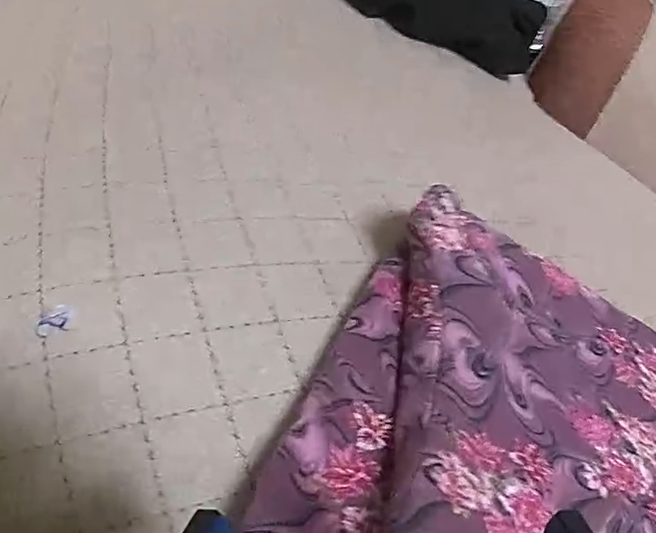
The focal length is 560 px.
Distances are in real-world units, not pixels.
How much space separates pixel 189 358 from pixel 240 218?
90 millimetres

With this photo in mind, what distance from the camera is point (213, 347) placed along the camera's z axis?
0.702 feet

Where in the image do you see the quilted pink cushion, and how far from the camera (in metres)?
(31, 198), 0.242 metres

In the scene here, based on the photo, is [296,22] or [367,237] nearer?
[367,237]

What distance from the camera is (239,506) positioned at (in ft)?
0.564

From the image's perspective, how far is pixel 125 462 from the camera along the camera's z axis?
0.556 ft

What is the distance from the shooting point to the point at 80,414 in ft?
0.578

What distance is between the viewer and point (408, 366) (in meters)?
0.223

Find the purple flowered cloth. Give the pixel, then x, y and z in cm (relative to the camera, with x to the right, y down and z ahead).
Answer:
(538,479), at (8.2, 8.1, 19.3)

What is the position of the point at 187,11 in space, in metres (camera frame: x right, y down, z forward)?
(-0.130, -0.235, 0.457)

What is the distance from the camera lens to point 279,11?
50.8 centimetres

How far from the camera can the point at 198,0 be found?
0.480 meters

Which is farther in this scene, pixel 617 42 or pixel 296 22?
pixel 617 42

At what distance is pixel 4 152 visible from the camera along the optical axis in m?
0.260

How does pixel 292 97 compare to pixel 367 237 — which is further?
pixel 292 97

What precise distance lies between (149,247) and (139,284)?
0.023 m

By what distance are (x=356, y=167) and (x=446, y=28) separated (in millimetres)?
308

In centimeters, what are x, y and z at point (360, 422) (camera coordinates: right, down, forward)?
(1.2, 5.9, 20.2)

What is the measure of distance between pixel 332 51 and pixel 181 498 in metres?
0.415
